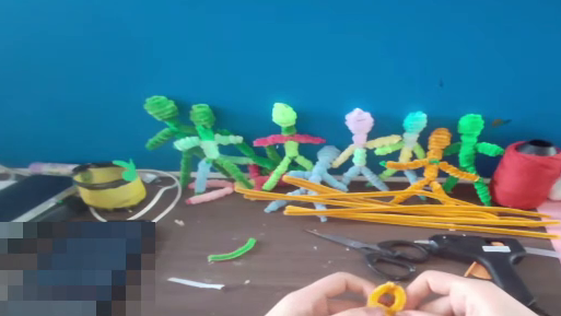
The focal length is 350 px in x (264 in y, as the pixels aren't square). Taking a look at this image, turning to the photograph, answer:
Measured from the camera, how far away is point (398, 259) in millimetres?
301

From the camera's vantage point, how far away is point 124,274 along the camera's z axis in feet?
1.113

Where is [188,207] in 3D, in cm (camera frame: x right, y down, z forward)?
(-10.5, 8.2, 44.7)

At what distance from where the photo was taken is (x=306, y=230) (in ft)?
1.230

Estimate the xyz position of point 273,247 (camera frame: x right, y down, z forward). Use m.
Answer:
(-0.008, 0.121, 0.355)

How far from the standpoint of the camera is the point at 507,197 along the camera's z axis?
357 millimetres

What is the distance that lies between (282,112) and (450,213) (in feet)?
0.783

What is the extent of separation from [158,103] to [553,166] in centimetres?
43.4

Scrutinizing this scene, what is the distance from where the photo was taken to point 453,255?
11.20 inches

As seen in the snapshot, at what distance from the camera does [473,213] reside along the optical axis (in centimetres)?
35.0

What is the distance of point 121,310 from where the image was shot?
1.043ft

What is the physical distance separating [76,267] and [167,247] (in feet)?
0.250

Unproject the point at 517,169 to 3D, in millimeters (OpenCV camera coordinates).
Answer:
(255, 10, 341)

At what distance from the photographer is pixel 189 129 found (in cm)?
46.8

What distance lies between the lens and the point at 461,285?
18.3cm

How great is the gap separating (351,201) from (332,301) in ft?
0.657
